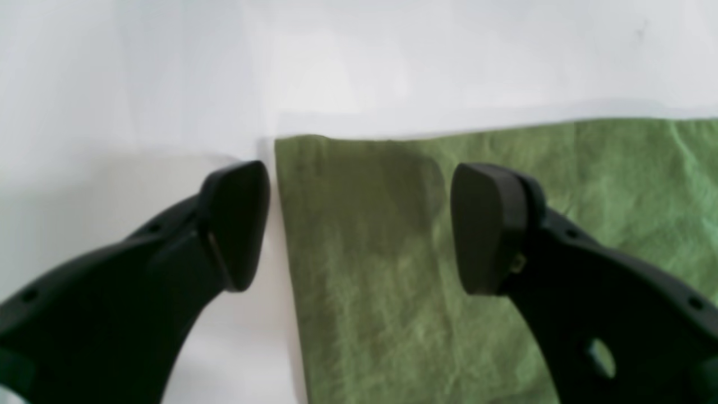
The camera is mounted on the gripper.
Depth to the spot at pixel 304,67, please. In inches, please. 5.0
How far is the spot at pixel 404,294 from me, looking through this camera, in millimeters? 127
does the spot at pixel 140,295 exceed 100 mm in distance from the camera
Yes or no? No.
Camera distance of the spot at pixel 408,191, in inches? 5.0
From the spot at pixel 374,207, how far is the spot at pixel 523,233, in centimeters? 6.5
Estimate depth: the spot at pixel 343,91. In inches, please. 5.0
